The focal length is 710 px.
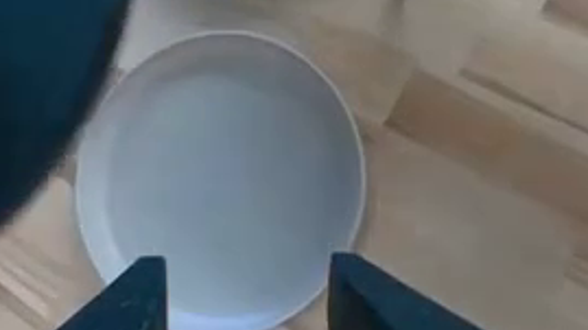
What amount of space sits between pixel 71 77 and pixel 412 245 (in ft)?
0.819

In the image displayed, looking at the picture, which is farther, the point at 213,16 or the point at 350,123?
the point at 213,16

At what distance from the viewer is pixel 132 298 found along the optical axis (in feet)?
0.280

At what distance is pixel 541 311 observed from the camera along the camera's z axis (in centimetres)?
39.4

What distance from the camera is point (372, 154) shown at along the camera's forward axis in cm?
42.7

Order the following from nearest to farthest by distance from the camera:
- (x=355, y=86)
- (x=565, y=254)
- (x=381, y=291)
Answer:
(x=381, y=291) < (x=565, y=254) < (x=355, y=86)

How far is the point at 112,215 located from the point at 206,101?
0.099 metres

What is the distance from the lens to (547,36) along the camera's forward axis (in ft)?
1.346

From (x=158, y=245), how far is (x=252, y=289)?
0.226 ft

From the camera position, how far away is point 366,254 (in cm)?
42.0

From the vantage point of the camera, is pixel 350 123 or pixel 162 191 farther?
pixel 162 191

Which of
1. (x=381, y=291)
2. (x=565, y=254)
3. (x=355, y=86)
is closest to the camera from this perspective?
(x=381, y=291)

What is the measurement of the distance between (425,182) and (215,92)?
0.142 m

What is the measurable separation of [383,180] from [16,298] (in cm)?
26.5

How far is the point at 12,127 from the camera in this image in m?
0.228

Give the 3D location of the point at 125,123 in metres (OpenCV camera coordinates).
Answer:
(-0.115, -0.028, 0.469)

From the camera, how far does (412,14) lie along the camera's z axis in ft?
1.410

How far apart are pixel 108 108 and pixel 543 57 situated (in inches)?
10.57

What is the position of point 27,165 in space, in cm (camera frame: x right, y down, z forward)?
(-8.7, 0.0, 22.0)

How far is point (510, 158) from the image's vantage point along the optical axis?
1.336ft

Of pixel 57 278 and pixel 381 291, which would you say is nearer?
pixel 381 291

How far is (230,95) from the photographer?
0.453 meters

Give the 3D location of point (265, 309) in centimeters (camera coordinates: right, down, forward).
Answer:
(-1.8, 8.7, 42.8)
